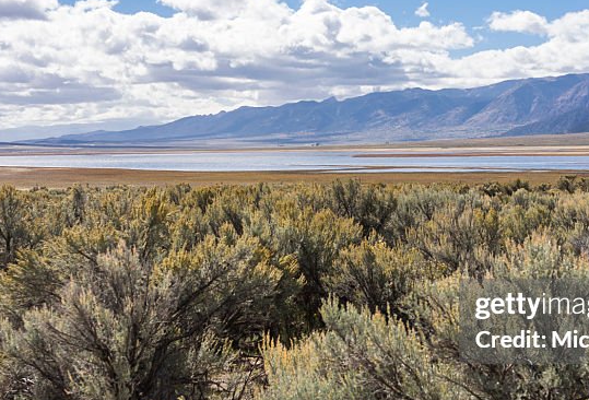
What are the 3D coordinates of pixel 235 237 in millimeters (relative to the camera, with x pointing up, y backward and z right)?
(-634, -10526, -957)

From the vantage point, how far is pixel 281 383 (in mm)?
5222

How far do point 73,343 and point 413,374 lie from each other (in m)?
2.99

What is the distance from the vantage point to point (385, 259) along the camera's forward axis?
9.24 m

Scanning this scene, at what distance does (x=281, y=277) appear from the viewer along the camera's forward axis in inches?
351

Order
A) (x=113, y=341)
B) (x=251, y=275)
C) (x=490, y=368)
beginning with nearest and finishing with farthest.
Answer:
(x=490, y=368)
(x=113, y=341)
(x=251, y=275)

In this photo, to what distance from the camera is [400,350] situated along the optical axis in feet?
17.0

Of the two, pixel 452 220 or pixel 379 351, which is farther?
pixel 452 220

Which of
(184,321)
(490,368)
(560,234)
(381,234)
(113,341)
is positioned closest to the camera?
(490,368)

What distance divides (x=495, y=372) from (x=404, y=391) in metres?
0.78

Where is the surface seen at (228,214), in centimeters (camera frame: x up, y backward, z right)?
(-35, -1494, -151)

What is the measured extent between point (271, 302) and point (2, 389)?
3.53 m

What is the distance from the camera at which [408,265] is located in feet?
30.2

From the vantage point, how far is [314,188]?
18.8 metres

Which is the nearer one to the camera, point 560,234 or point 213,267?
point 213,267

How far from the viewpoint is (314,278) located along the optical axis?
11124 millimetres

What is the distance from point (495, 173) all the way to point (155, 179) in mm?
37233

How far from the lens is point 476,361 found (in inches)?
188

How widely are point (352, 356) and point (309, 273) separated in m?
5.87

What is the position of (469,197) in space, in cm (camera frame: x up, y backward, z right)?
(7, -1778, 514)

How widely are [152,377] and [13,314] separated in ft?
9.36

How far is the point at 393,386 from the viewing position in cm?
510

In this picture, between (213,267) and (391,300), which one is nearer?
(213,267)
